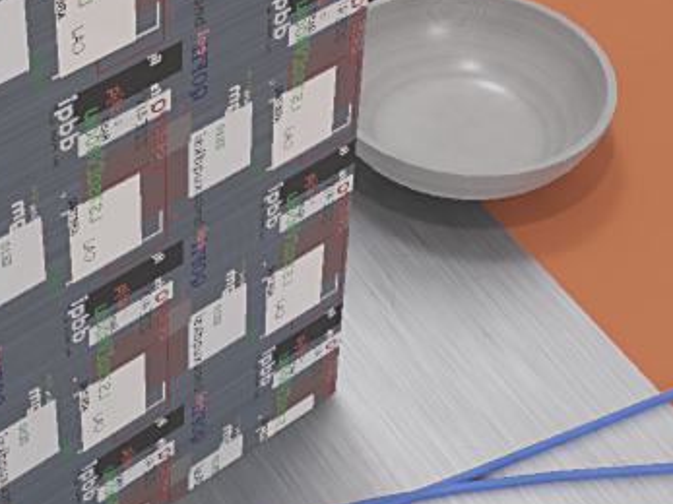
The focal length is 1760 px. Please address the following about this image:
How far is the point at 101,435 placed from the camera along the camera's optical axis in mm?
465

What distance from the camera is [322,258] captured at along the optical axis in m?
0.493

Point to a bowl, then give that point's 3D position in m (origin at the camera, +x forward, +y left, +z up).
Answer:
[478, 92], at (0.644, -0.052, 0.058)

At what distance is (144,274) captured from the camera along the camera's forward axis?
1.433ft

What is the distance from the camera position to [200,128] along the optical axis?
1.376 feet

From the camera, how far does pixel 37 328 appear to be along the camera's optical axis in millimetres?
418

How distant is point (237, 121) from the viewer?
0.428 metres

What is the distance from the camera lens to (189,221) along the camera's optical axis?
17.23 inches

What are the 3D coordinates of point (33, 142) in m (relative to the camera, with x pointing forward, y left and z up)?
(0.379, 0.066, 0.024)

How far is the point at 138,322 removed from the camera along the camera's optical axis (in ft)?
1.467

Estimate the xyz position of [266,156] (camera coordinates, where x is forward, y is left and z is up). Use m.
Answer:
(0.445, 0.018, 0.024)
